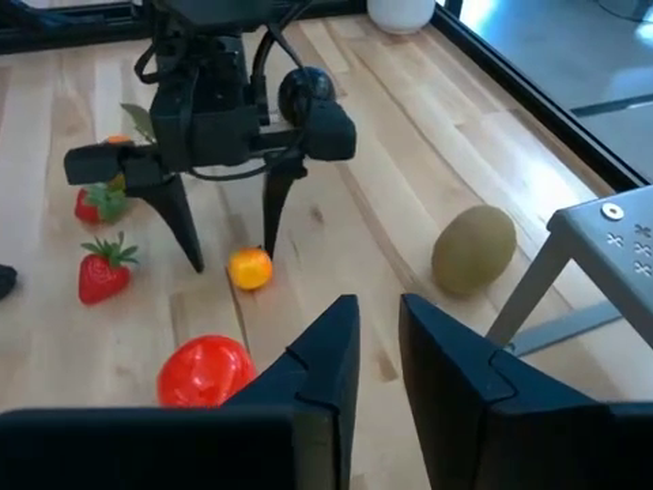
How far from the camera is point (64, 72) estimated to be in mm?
513

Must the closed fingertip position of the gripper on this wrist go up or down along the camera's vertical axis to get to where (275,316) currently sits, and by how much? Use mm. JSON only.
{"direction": "down", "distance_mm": 32}

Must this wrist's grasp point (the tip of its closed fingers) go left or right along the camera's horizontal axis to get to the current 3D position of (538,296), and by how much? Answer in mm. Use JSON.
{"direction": "right", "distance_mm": 93}

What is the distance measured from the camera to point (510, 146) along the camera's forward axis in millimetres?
444

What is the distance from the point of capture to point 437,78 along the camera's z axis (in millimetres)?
526

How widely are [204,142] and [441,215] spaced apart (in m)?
0.22

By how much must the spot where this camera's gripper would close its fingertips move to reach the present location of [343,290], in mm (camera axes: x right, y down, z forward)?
(-3, 16, 218)

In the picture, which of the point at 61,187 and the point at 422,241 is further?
the point at 61,187

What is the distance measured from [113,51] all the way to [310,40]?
9.59 inches

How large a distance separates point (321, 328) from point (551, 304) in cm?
29.0

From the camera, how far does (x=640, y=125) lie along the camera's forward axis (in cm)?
193.4

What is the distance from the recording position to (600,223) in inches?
7.37

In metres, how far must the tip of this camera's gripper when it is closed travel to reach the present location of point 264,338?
0.21

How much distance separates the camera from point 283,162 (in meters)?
0.30

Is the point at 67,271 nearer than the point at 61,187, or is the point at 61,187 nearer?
the point at 67,271

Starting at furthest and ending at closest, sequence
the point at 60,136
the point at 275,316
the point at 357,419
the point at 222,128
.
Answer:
the point at 60,136 → the point at 275,316 → the point at 357,419 → the point at 222,128

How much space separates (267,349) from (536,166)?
0.31m

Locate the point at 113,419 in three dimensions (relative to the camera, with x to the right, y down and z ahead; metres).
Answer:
(-0.017, 0.014, 0.036)

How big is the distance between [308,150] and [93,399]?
20.3 cm

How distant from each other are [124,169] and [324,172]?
178mm

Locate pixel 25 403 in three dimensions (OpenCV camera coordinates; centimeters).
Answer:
(-17.9, 9.4, 27.1)

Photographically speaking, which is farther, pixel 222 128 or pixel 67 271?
pixel 67 271

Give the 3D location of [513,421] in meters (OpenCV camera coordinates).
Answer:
(0.022, 0.021, 0.051)

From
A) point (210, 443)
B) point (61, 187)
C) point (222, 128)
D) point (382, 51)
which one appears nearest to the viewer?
point (210, 443)

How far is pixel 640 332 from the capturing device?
0.544 ft

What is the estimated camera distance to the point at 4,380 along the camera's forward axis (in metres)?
0.28

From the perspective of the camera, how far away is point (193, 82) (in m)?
0.26
